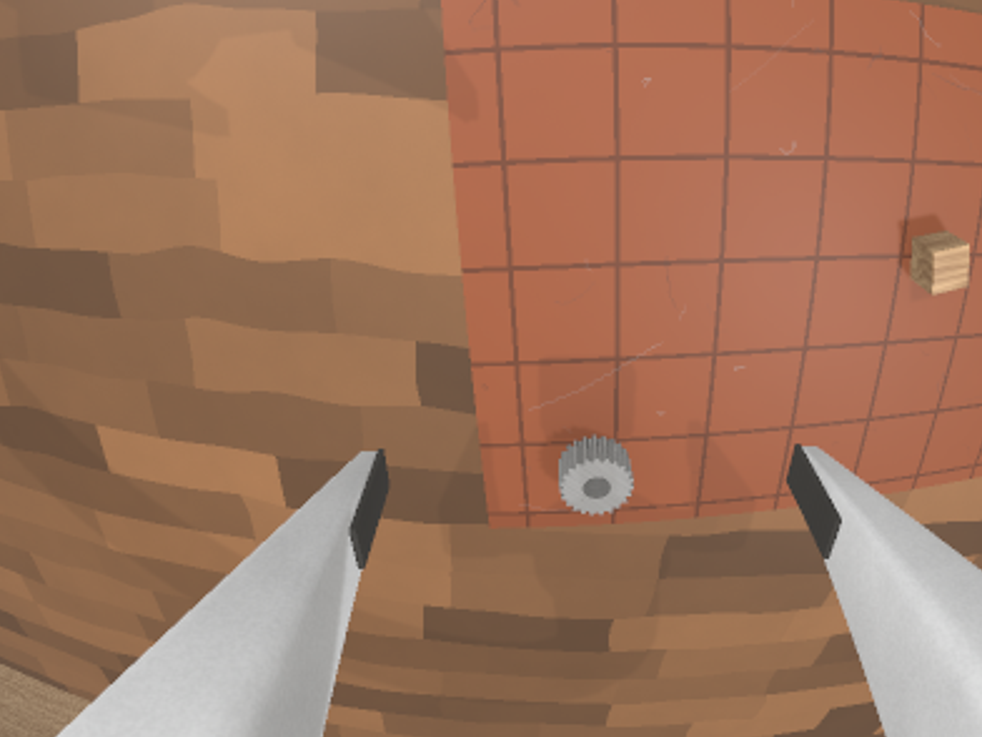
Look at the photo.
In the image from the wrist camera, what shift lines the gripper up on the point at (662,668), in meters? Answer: That's 0.067 m to the right and 0.277 m down.
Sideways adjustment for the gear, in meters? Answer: 0.012 m to the right or so.
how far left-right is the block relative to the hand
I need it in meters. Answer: Estimate: 0.155 m to the right.
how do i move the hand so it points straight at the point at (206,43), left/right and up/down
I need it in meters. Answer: Needs 0.142 m to the left and 0.090 m up to point at the point at (206,43).
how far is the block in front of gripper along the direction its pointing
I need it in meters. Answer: Around 0.116 m forward.
